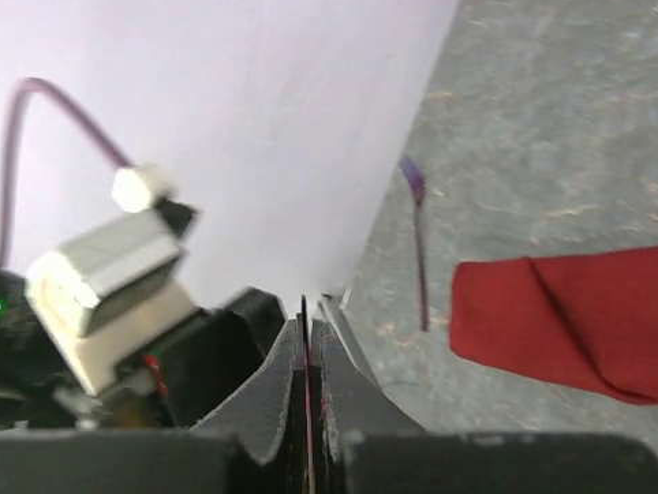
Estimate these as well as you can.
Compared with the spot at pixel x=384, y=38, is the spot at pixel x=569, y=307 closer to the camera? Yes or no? yes
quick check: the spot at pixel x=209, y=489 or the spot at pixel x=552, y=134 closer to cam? Going with the spot at pixel x=209, y=489.
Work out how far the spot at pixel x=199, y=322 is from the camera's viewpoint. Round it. Roughly 23 centimeters from the viewpoint.
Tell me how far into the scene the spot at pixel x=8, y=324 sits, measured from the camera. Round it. Depth: 24 centimeters.
